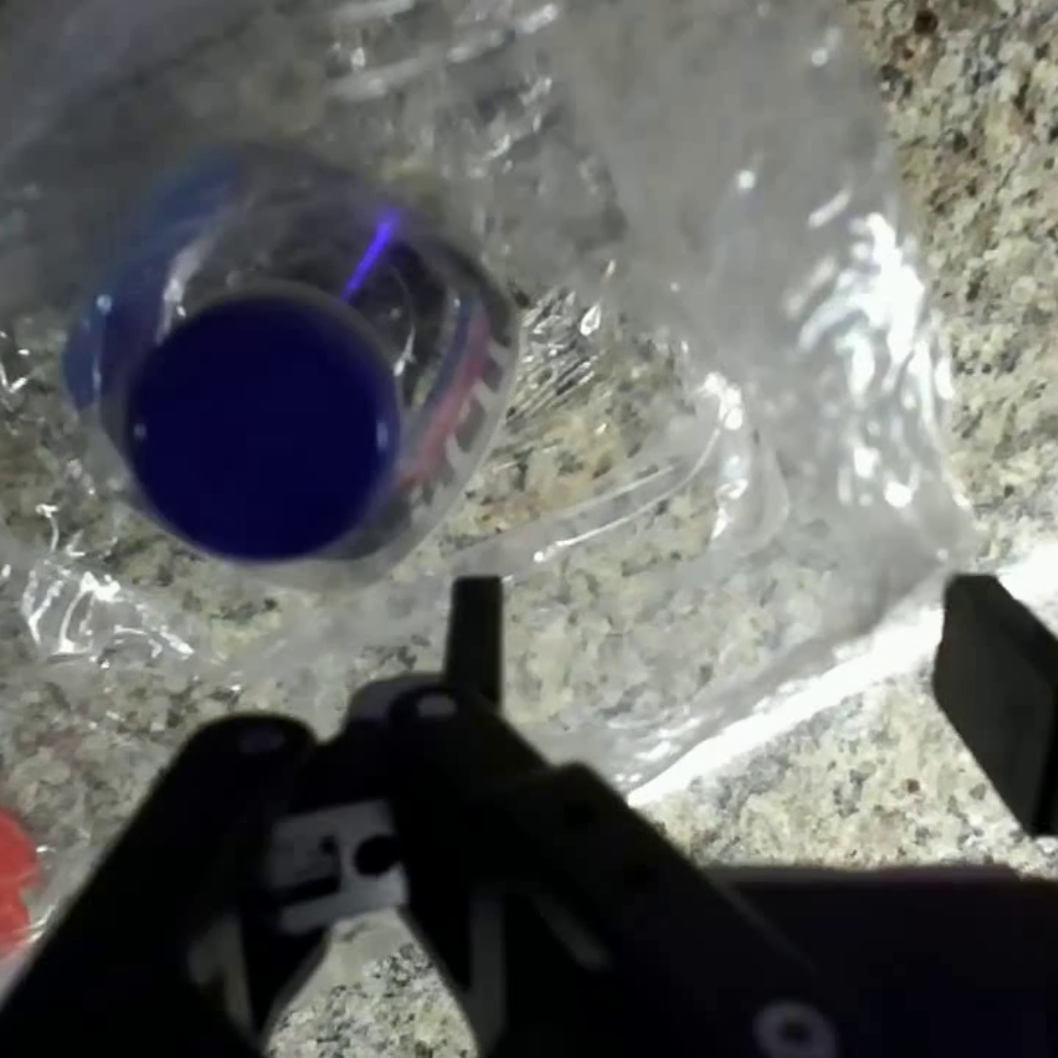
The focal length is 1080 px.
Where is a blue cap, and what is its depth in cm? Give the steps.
Position in the image: (257, 438)
Endpoints: (137, 485), (389, 373)
Size in the image = √((389 - 137)² + (485 - 373)²) = 276 px
Real size ≈ 3.1 cm
Distance from the camera = focal length · real size / size in the image = 1080 · 3.1 / 276 = 12.1 cm
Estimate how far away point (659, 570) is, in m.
0.321
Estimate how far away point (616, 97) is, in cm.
28.5
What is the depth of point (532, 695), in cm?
32.5
